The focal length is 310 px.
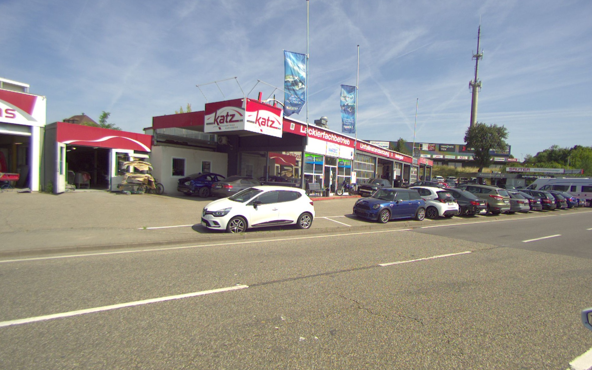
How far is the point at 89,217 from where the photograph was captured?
422 inches

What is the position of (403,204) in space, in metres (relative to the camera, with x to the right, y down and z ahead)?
(4.94, 0.88, 14.20)

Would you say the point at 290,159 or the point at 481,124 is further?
the point at 481,124

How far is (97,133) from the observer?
56.0 ft

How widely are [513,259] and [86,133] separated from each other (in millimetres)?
19257

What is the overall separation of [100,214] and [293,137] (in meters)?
11.9

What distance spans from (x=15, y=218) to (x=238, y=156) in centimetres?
1458

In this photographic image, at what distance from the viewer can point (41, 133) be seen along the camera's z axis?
1634cm

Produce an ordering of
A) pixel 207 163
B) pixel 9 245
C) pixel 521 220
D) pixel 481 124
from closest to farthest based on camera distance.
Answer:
pixel 9 245 → pixel 521 220 → pixel 207 163 → pixel 481 124

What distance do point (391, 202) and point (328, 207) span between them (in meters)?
3.71

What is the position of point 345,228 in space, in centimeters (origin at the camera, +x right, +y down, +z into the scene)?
(175, 150, 1097)

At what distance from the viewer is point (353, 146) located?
25883mm

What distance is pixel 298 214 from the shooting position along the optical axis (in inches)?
435

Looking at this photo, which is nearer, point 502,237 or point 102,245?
point 102,245

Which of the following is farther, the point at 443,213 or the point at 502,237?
the point at 443,213

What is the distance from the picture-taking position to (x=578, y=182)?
99.3 ft

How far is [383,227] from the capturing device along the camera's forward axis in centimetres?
1173

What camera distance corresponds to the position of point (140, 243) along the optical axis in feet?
25.2

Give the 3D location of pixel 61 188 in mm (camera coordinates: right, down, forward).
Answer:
(-11897, 161, 15690)

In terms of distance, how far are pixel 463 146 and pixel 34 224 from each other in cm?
8722

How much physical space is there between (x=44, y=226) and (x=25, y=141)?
40.0ft

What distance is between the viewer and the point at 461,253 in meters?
7.43

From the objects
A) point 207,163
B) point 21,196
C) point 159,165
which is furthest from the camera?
point 207,163
